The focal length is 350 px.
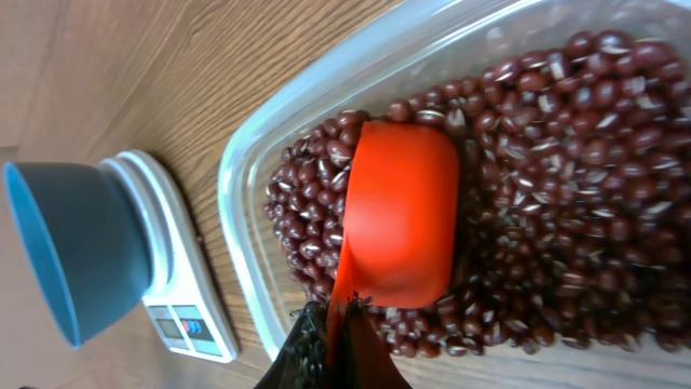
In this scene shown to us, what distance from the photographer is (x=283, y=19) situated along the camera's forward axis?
0.196 metres

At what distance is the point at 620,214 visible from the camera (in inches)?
3.81

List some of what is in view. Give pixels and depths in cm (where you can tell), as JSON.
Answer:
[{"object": "orange scoop", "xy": [400, 216], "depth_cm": 10.0}, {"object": "clear tub", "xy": [254, 151]}]

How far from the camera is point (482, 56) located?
9.4 centimetres

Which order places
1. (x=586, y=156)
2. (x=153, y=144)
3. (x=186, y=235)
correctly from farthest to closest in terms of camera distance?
(x=153, y=144), (x=186, y=235), (x=586, y=156)

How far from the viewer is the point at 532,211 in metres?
0.107

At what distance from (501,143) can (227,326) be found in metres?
0.295

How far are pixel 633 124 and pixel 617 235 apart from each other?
3.1cm

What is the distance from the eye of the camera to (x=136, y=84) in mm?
338

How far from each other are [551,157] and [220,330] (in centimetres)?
30.1

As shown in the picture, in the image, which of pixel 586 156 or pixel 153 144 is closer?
pixel 586 156

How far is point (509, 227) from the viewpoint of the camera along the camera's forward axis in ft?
0.370

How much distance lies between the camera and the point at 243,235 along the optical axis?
0.141 m

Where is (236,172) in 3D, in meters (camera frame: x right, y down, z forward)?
(-0.039, -0.008, 0.131)

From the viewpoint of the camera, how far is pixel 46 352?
88.3cm

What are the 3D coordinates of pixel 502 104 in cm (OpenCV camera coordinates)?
(4.6, -2.5, 10.0)

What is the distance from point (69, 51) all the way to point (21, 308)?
0.768m

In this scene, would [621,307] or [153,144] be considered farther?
[153,144]
